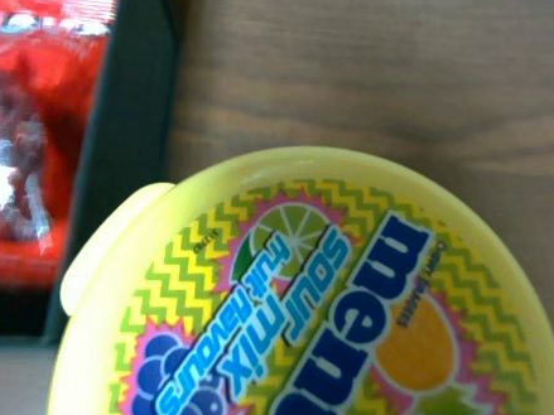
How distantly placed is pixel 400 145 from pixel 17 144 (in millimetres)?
191

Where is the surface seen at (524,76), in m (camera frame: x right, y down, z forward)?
(0.157, -0.083, 0.250)

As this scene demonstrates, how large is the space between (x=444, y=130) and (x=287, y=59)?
0.104 metres

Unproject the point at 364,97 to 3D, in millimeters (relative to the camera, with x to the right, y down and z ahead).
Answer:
(53, -66, 244)

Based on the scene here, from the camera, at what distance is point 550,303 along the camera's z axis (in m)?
0.208

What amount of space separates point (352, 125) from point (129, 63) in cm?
12.3

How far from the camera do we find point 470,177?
0.229m

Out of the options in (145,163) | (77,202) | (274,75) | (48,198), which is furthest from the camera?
(274,75)

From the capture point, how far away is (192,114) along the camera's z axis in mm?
239

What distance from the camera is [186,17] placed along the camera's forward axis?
260 mm

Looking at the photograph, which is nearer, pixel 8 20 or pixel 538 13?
pixel 8 20

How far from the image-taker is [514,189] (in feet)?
0.745

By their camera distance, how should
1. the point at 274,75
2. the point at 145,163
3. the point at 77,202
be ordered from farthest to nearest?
the point at 274,75 → the point at 145,163 → the point at 77,202

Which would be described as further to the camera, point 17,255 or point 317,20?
point 317,20

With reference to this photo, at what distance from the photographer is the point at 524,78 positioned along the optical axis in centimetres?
25.0

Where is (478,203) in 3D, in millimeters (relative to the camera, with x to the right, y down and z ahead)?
(114, -2, 225)

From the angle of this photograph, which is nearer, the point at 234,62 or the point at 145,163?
the point at 145,163

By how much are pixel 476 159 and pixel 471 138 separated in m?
0.014

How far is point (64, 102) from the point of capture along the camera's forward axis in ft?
0.612

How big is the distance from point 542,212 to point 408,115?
0.094 meters

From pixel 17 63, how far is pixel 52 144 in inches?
1.58

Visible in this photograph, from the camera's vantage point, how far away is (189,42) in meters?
0.255

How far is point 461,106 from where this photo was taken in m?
0.243
